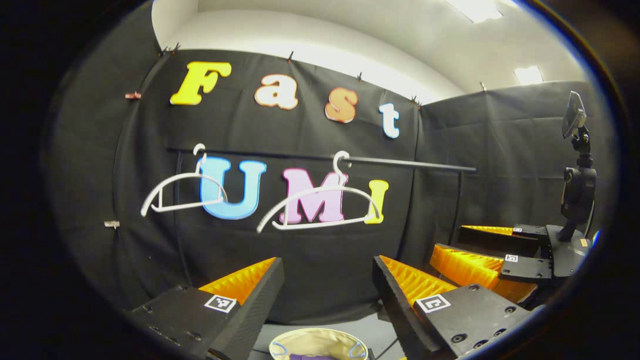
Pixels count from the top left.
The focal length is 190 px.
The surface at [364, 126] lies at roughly 106 centimeters from the camera.
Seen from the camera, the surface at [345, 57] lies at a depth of 140 centimeters.
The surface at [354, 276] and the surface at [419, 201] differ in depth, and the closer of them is the surface at [354, 276].
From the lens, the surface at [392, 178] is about 109 centimeters away.
